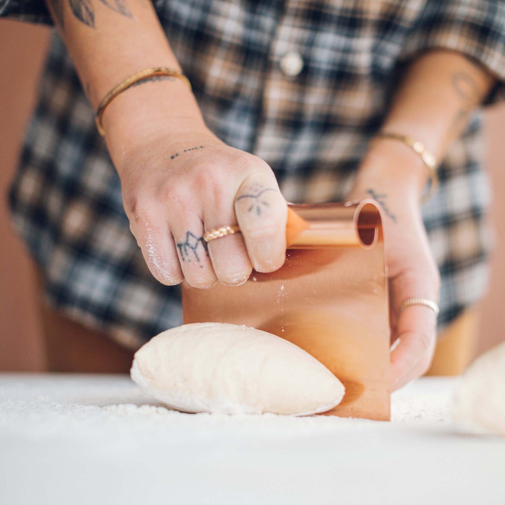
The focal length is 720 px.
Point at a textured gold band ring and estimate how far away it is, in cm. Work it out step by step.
Position in the image: (420, 302)
Edges: (401, 302), (438, 305)
Apparent size = √((438 - 401)² + (305 - 302)²) = 37 px
Physical size ≈ 2.1 cm
Distance = focal length × physical size / apparent size = 720 × 2.1 / 37 = 40.9 cm
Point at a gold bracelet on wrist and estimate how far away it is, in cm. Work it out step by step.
Position in the image: (130, 83)
Edges: (97, 110), (170, 68)
Apparent size = √((170 - 97)² + (110 - 68)²) = 84 px
Physical size ≈ 4.6 cm
Distance = focal length × physical size / apparent size = 720 × 4.6 / 84 = 39.4 cm
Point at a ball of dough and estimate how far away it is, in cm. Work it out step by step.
Position in the image: (234, 372)
Edges: (134, 359), (343, 386)
Apparent size = √((343 - 134)² + (386 - 359)²) = 211 px
Physical size ≈ 10.8 cm
Distance = focal length × physical size / apparent size = 720 × 10.8 / 211 = 36.9 cm
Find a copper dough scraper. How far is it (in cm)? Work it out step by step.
Position in the image: (322, 300)
Edges: (288, 212), (388, 419)
Apparent size = √((388 - 288)² + (419 - 212)²) = 230 px
Physical size ≈ 11.9 cm
Distance = focal length × physical size / apparent size = 720 × 11.9 / 230 = 37.3 cm
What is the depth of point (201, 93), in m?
0.542
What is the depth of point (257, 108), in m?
0.547
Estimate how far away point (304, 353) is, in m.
0.371
